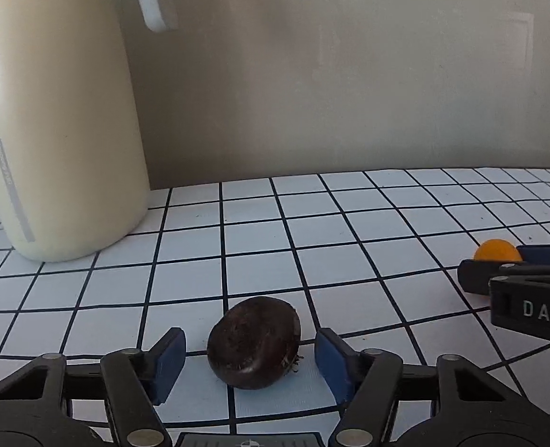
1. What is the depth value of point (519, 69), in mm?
340 mm
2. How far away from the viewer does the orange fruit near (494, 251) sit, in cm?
18.6 cm
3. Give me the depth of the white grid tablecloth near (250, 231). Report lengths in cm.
26.0 cm
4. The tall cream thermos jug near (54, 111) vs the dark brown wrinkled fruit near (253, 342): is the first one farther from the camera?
yes
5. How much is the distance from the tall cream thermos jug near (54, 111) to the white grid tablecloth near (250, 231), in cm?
16.0 cm
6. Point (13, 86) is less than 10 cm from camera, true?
no
